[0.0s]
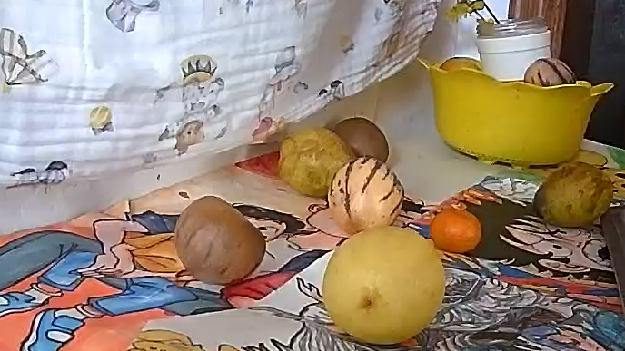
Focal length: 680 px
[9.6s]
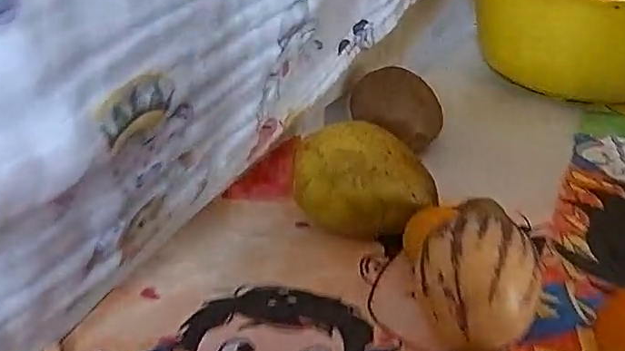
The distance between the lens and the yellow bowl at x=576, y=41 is 44.9 centimeters.
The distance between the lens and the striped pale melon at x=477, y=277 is 23.5 centimeters.
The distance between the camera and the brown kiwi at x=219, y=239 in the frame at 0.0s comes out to 33.8 centimeters.
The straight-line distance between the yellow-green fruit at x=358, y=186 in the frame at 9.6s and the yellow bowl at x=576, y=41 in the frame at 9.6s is 23.9 centimeters.
